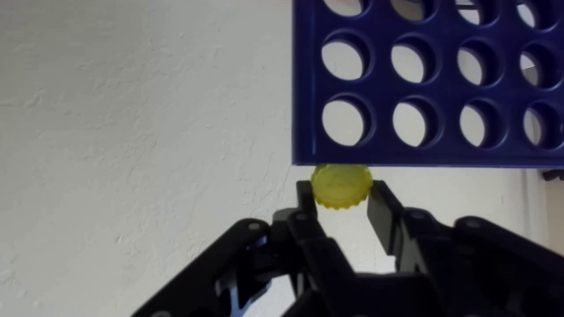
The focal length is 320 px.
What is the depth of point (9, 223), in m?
0.191
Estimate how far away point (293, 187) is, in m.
0.351
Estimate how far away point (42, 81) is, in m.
0.206
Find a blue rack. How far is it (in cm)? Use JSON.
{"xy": [502, 38], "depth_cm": 16.6}
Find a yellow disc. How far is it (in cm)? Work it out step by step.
Position in the image: (341, 182)
Edge pixels: (312, 186), (371, 186)
Size in pixels = 371 - 312 = 59 px
True size ~ 3.0 cm
Distance from the camera = focal length * true size / size in pixels = 320 * 3.0 / 59 = 16.3 cm
